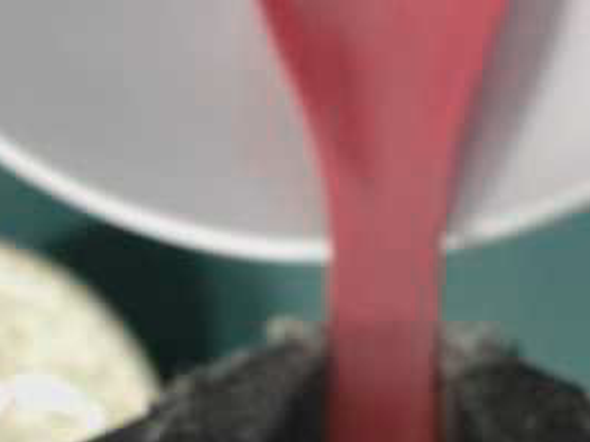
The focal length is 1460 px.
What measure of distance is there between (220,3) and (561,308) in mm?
82

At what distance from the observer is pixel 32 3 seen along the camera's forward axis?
0.678 ft

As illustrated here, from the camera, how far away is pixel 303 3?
186 mm

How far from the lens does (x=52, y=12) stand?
0.681 feet

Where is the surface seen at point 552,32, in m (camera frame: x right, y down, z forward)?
(0.034, -0.025, 0.193)

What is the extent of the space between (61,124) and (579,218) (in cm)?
9.3

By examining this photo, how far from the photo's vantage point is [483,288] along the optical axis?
0.830 feet

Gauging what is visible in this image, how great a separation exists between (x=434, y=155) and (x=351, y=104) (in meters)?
0.01

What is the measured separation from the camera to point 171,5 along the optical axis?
213 mm

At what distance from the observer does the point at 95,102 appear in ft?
0.66

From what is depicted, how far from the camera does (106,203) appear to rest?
19.1cm

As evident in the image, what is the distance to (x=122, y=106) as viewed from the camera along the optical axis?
20.1 centimetres

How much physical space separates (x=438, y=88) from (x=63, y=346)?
3.97 inches

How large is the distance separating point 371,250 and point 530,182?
0.074ft

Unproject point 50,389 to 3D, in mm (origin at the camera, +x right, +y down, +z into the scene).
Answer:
(-44, 30, 264)

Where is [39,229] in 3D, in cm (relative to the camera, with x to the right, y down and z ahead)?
(-4.7, 0.2, 27.3)

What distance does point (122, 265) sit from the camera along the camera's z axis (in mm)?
270

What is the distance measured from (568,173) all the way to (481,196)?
1.2 cm
